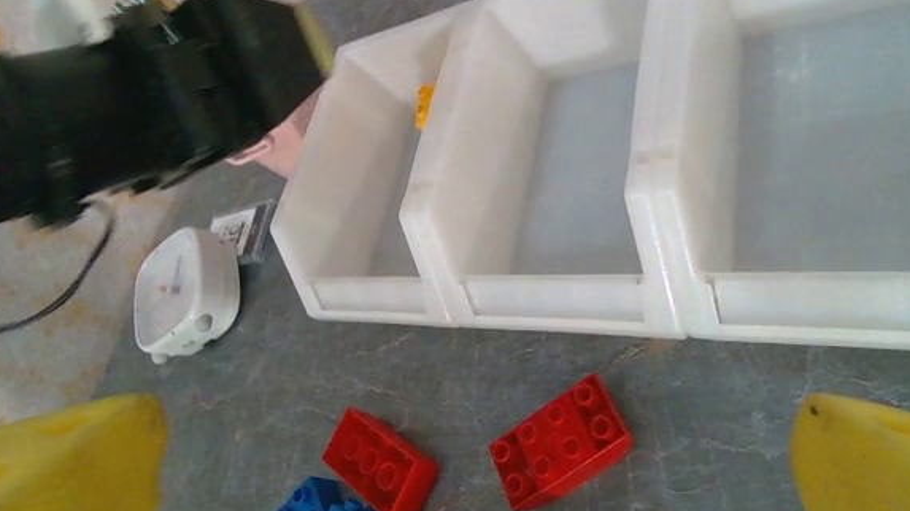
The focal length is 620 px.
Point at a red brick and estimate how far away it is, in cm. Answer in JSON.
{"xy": [559, 441], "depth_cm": 27.1}
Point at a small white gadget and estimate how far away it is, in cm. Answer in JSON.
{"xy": [186, 292], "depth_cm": 48.7}
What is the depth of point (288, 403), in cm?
41.4
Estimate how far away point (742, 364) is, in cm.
26.1
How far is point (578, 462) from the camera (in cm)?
26.3
